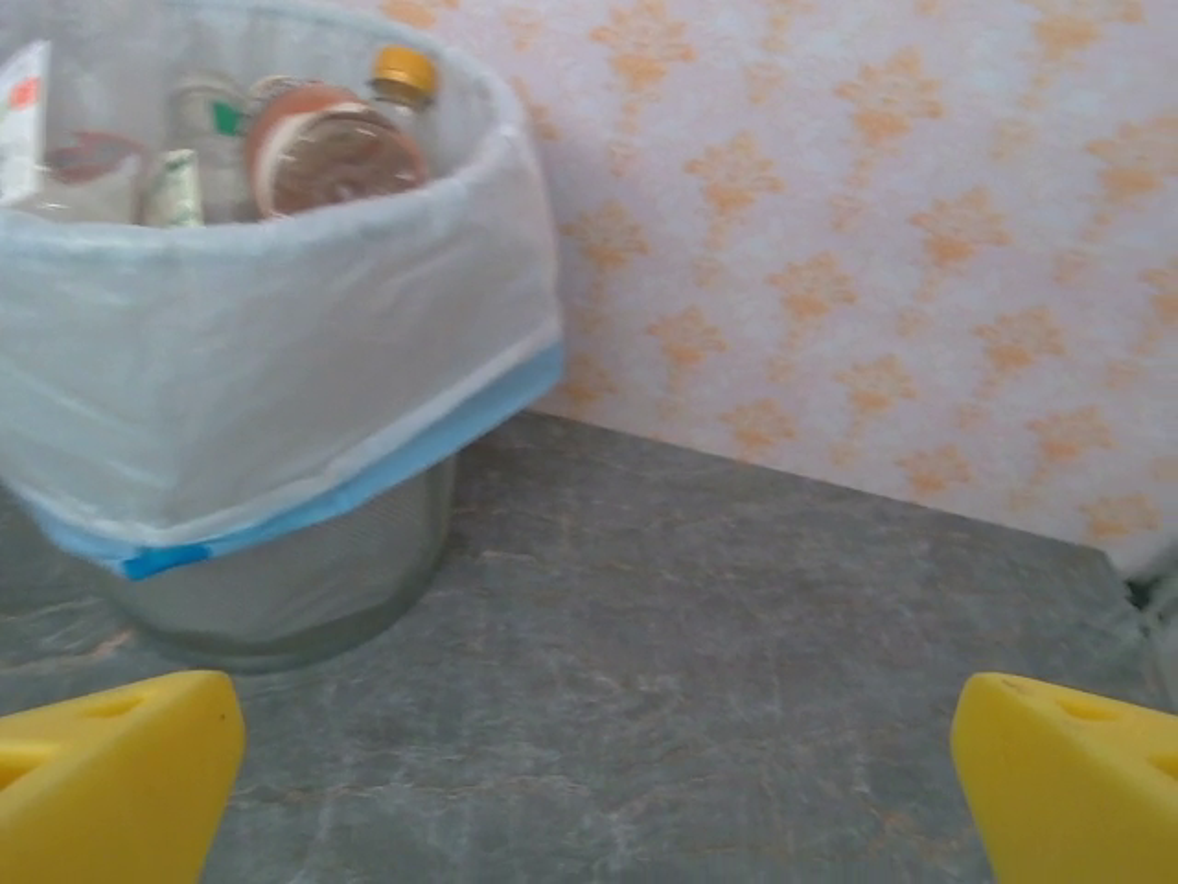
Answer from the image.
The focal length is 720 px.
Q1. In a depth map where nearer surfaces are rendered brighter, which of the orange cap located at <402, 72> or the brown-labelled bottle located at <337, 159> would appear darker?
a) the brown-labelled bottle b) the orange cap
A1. b)

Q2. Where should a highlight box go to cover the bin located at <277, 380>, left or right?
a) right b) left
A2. b)

